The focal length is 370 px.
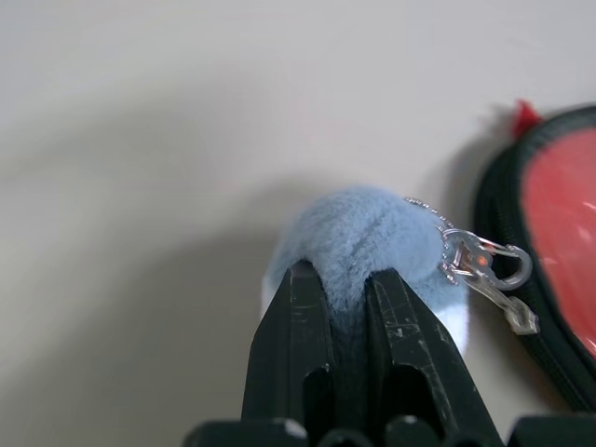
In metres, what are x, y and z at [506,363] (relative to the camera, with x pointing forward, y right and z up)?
(0.140, 0.080, -0.053)

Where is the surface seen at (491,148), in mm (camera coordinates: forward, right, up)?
(173, 91, 36)

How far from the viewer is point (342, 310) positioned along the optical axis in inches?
2.97

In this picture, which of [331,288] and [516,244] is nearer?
[331,288]

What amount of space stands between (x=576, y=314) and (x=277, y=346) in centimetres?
13.0

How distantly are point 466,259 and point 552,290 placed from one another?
0.142 feet

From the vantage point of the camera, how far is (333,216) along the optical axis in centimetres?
8.8

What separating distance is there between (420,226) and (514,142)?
4.27 inches

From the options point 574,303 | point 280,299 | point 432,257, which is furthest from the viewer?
point 574,303

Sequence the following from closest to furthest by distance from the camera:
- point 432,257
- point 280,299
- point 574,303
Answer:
1. point 280,299
2. point 432,257
3. point 574,303

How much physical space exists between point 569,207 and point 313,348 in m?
0.15

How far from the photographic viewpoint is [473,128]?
0.579 ft

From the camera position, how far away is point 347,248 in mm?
82

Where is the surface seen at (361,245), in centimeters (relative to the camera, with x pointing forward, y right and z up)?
(8.3, 1.4, -0.4)

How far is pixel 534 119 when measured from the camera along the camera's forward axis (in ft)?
0.57

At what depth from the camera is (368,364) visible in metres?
0.07

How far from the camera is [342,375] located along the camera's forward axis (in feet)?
0.24

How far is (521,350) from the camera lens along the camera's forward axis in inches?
5.66

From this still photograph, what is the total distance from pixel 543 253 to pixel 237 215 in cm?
12.2

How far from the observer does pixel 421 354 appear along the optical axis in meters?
0.06

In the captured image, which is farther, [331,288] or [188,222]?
[188,222]
